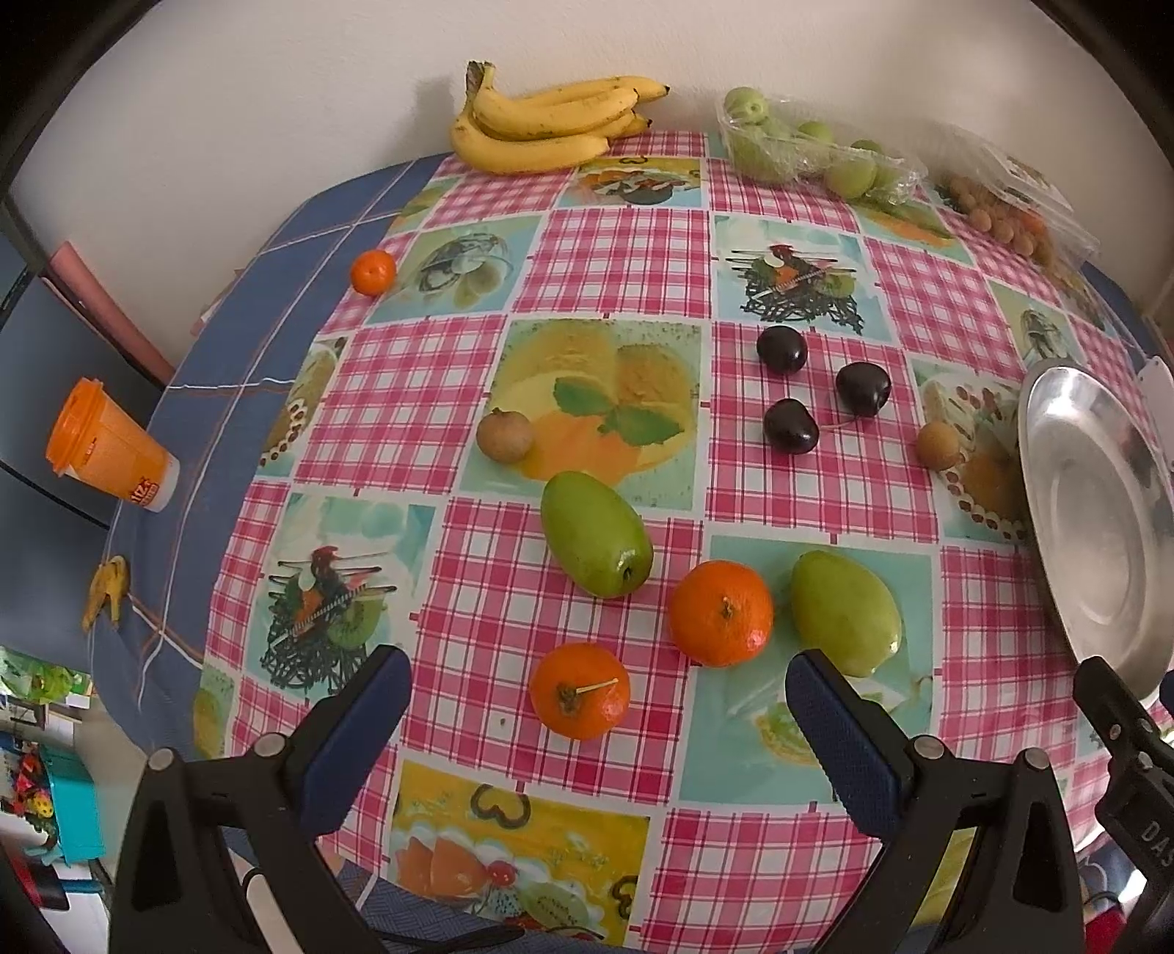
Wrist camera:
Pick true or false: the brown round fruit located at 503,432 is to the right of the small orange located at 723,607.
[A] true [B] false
[B]
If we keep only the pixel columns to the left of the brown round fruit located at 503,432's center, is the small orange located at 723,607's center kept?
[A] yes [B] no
[B]
